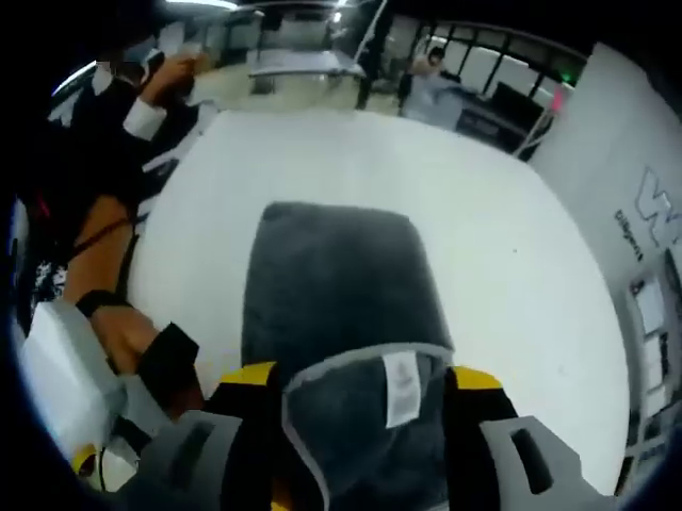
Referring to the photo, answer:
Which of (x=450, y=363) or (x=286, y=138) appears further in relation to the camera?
(x=286, y=138)

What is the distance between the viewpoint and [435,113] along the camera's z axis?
1826mm

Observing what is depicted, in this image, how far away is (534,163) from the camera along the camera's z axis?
70.14 inches

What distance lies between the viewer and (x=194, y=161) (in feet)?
0.982

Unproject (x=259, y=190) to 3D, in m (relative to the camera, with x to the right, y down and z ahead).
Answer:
(-0.134, -0.107, 0.284)

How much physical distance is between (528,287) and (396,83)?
11.663 ft

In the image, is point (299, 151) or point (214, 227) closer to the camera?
point (214, 227)

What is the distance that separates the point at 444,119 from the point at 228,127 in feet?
6.972

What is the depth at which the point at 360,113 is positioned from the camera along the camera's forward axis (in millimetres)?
509

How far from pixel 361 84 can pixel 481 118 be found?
183.7 centimetres

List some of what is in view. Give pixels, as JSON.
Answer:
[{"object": "towel", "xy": [336, 277]}, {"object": "white label", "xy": [402, 389]}]

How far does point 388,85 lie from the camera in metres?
2.798

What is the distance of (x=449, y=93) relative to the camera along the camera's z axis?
1549 millimetres

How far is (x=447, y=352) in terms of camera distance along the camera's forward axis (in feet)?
0.672

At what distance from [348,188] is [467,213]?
20.7 cm

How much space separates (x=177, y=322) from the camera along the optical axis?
171mm

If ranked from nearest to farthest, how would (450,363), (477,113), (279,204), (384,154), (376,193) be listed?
(450,363), (279,204), (376,193), (384,154), (477,113)

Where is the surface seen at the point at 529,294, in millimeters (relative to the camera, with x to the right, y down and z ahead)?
(281, 46, 284)
